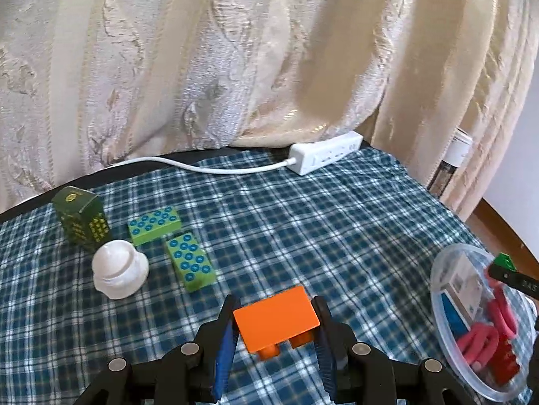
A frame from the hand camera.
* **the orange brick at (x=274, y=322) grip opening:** 0.8 in
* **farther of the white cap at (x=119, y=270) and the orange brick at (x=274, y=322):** The white cap
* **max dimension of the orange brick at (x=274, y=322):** 1.2 in
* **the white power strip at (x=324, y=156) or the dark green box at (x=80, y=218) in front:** The dark green box
